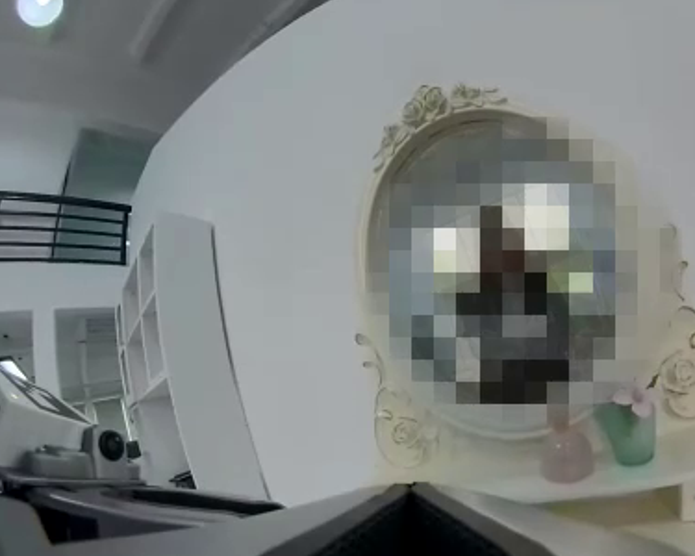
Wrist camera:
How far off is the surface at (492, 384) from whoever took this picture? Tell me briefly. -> 42.2 centimetres.
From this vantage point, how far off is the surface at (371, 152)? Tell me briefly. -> 63.7 centimetres, roughly.
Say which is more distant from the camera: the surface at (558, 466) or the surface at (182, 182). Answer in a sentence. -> That's the surface at (182, 182).
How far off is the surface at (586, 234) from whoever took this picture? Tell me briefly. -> Looks like 36.1 centimetres.
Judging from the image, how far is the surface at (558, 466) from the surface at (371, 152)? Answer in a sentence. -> It's about 70.7 centimetres.
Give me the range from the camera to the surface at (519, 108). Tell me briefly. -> Depth: 42.2 centimetres.
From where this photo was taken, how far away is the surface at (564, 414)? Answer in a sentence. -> That's 30.4 centimetres.
